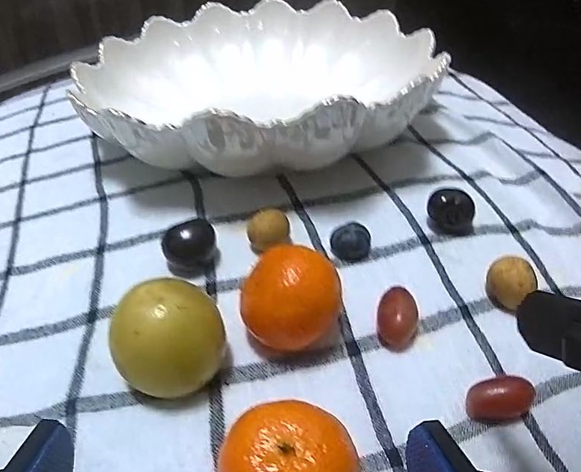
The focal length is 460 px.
### Find the distance between point x=563, y=199 and point x=87, y=106. Answer in inches. Format: JSON
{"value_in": 12.3}

### Between point x=167, y=377 and point x=304, y=228, what's closest to the camera? Format: JSON
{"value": "point x=167, y=377"}

### Find the distance between point x=87, y=106 and the camera. Answer in inches. Format: JSON
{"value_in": 10.6}

### Checking: how far is point x=563, y=199 from my camera right now? Answer in inches. Format: JSON
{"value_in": 10.4}

### what is distance between point x=492, y=365 and point x=487, y=11
Answer in inches. Format: JSON
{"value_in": 27.2}

### Find out if point x=528, y=30 is farther than 56 inches from the camera
Format: JSON
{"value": false}

